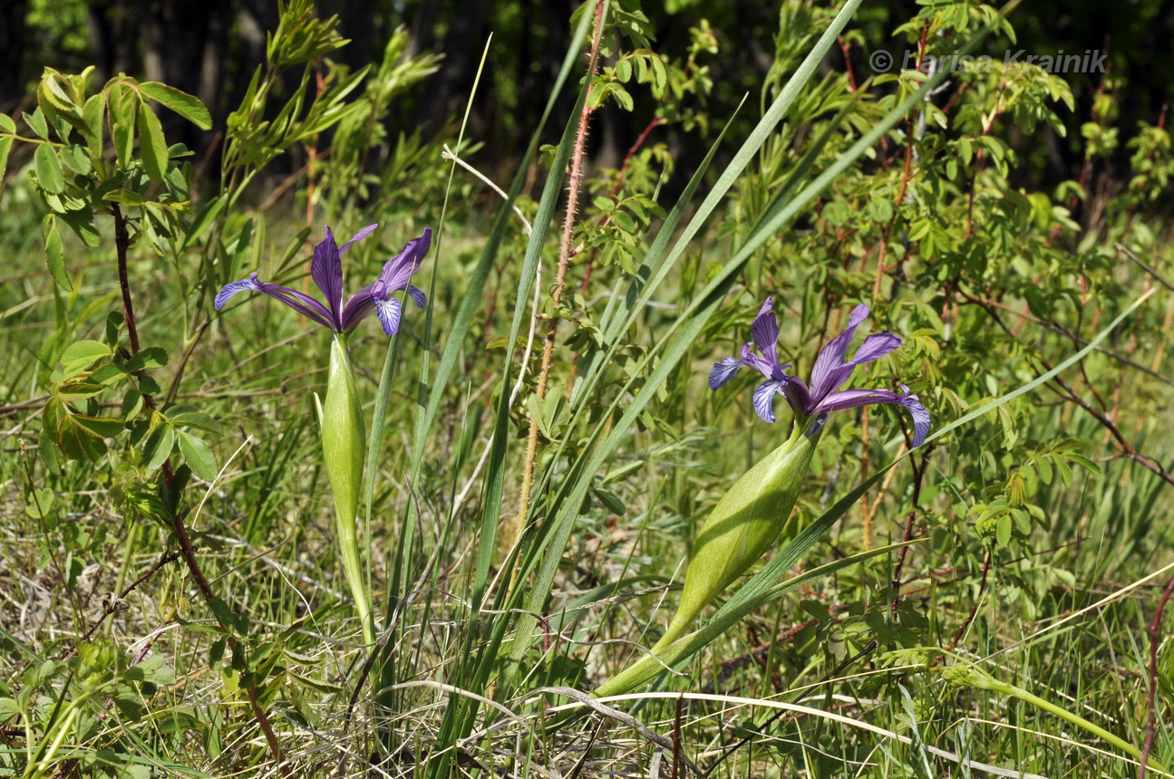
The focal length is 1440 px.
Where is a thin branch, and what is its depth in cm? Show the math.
Position in the image: (118, 601)
Opposite edges: (61, 657), (178, 552)
Span in the image = √((178 - 61)² + (657 - 552)²) = 157 px
True span ≈ 5.0 cm
Depth = focal length · true span / span in the image = 1440 · 5.0 / 157 = 45.9 cm
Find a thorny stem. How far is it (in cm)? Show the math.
Position in the image: (903, 179)
Opposite edges: (875, 304), (928, 24)
Span in the image = √((928 - 875)² + (304 - 24)²) = 285 px
True span ≈ 12.0 cm
Depth = focal length · true span / span in the image = 1440 · 12.0 / 285 = 60.6 cm
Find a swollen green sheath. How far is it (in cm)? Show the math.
Position in the image: (345, 469)
Opposite edges: (336, 338), (366, 640)
Span in the image = √((366 - 336)² + (640 - 338)²) = 303 px
True span ≈ 9.7 cm
Depth = focal length · true span / span in the image = 1440 · 9.7 / 303 = 46.1 cm
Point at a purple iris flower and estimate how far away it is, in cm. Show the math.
Position in the image: (819, 373)
Opposite edges: (716, 364), (923, 406)
Span in the image = √((923 - 716)² + (406 - 364)²) = 211 px
True span ≈ 6.4 cm
Depth = focal length · true span / span in the image = 1440 · 6.4 / 211 = 43.7 cm
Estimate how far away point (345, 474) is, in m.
0.459
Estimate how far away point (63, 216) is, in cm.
44.6
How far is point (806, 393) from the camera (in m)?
0.442
